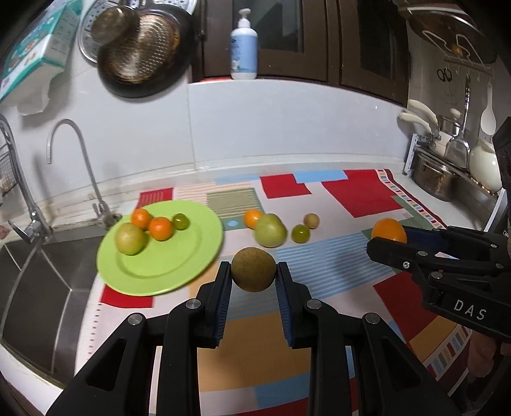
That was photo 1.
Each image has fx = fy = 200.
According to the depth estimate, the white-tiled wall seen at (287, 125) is 17.0in from the camera.
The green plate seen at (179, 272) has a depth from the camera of 9.4in.
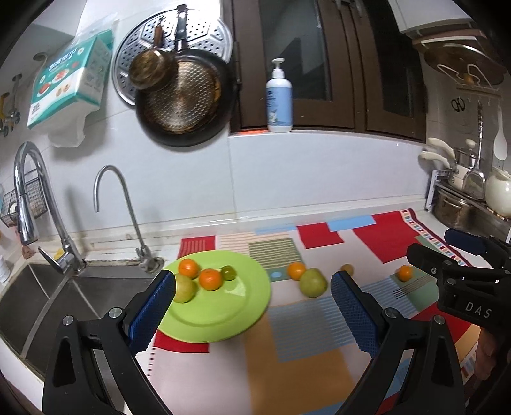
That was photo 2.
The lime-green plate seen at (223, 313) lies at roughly 11.1in from the camera.
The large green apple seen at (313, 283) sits 11.3in from the camera.
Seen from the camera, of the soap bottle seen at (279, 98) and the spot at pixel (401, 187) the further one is the spot at pixel (401, 187).
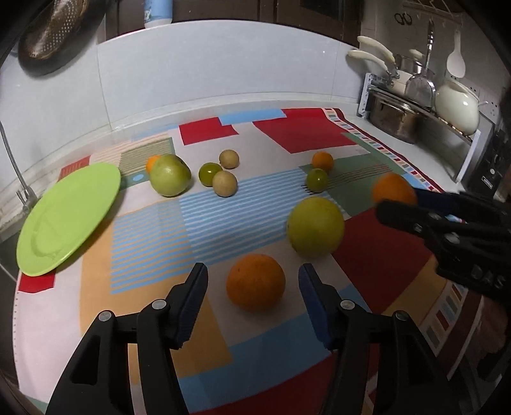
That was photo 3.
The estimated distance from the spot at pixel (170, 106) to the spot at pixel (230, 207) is 11.8in.
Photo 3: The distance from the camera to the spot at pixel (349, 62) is 16.1in.
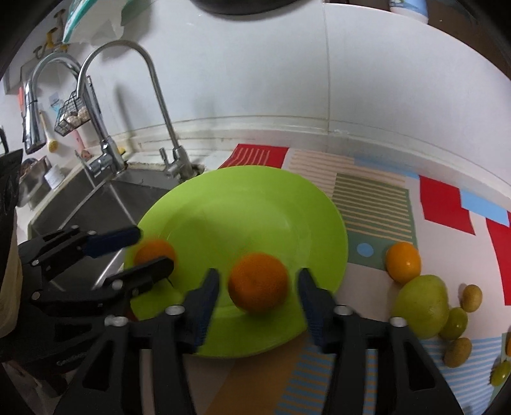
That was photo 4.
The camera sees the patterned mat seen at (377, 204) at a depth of 8.0in.
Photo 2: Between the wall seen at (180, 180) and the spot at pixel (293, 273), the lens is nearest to the spot at pixel (293, 273).
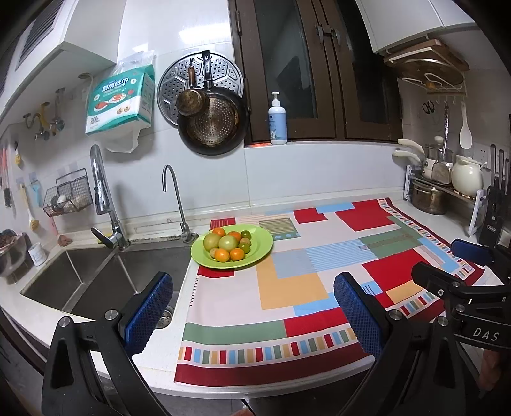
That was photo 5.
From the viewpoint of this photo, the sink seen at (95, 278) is 17.7in away.
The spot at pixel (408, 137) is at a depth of 25.9in.
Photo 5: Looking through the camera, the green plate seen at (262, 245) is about 20.0in away.
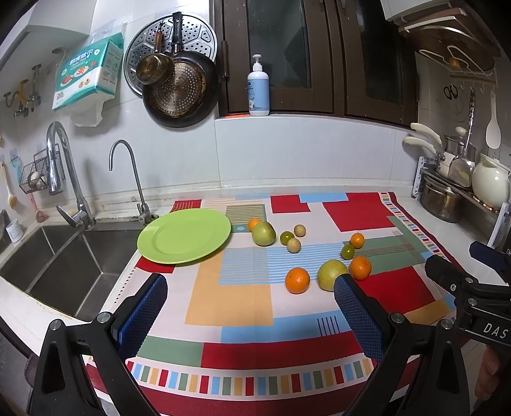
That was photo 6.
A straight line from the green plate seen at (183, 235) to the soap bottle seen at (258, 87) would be 17.1in long.
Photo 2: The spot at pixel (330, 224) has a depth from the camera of 19.6in.
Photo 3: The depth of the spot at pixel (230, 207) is 8.2in.
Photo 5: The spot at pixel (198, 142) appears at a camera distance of 22.3in.
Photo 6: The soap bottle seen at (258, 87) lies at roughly 19.2in from the camera.
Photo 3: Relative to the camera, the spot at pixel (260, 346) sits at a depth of 4.5in.
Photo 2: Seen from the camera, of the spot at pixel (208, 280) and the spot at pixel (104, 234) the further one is the spot at pixel (104, 234).
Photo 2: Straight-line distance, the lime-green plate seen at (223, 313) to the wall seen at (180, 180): 12.2in.
